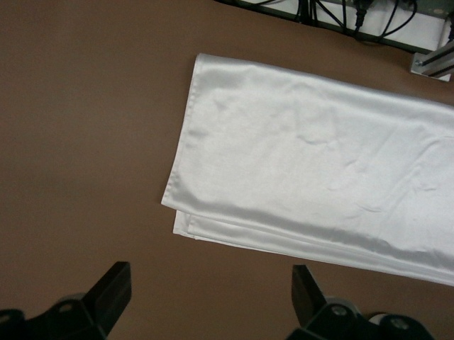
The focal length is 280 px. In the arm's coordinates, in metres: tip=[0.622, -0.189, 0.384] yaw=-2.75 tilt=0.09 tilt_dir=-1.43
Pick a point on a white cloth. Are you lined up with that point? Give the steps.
White cloth: pixel (299, 164)
Going straight down, the gripper lands at: (220, 204)
Error right in the picture ~ 0.159 m
Error up in the picture ~ 0.075 m
Picture right, in the arm's axes = (cos(yaw), sin(yaw)) = (cos(-2.75), sin(-2.75)) = (-0.924, -0.382)
Picture up, in the arm's axes = (-sin(yaw), cos(yaw)) = (0.382, -0.924)
Move = error right * picture right + error up * picture up = 0.159 * (-0.924, -0.382) + 0.075 * (0.382, -0.924) = (-0.118, -0.130) m
New position = tip + move = (0.622, -0.189) + (-0.118, -0.130) = (0.504, -0.319) m
Length of the move = sqrt((-0.118)**2 + (-0.130)**2) = 0.176 m
Lined up (within 0.02 m)? 0.176 >= 0.02, so no
